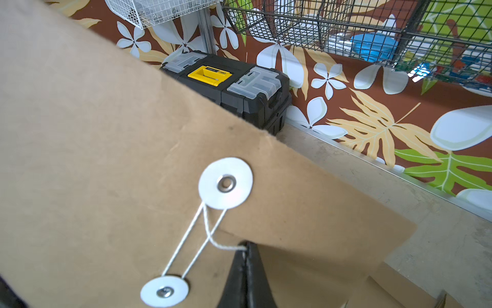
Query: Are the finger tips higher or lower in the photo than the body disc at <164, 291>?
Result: higher
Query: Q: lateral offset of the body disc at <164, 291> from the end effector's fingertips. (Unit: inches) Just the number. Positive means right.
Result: -1.6
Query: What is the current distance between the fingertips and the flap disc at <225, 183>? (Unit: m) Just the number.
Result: 0.044
